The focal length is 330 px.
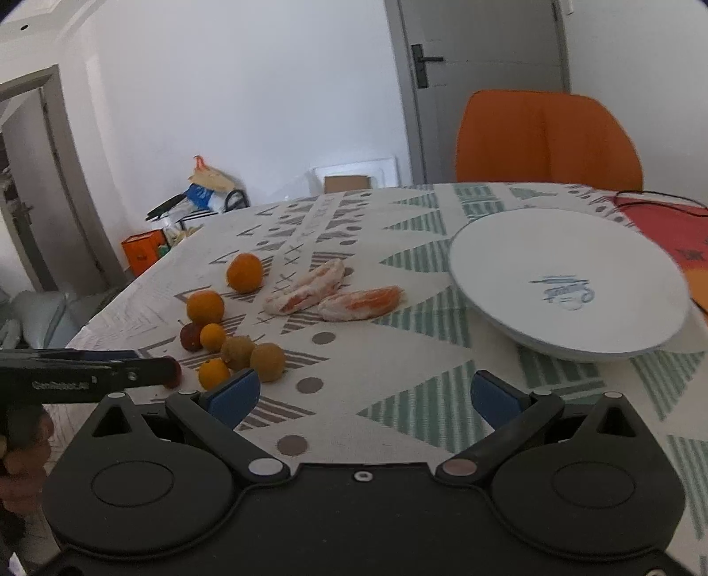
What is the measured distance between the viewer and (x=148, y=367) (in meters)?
0.18

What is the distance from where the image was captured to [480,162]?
2.125ft

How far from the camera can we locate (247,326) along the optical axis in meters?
0.29

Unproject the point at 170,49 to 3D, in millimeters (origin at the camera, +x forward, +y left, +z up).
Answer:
(1376, 1218, 1526)

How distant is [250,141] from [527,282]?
1.88m

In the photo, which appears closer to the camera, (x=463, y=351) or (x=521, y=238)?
(x=463, y=351)

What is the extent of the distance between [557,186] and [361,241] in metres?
0.35

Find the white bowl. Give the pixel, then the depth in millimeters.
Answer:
[496, 248], 282 millimeters

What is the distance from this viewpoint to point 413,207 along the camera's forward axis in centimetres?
44.1

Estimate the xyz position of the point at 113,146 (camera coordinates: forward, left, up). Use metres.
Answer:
(1.809, 1.926, 1.120)

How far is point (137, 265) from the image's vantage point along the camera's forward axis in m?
2.23

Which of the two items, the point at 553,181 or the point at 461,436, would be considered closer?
the point at 461,436

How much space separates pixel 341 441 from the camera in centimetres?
17.7

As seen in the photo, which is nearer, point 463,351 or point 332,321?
point 463,351

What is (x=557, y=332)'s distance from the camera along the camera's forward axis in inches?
8.16

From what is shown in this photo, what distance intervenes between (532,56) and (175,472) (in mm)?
1870

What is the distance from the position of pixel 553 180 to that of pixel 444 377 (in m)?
0.70

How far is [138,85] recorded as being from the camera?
1.52m
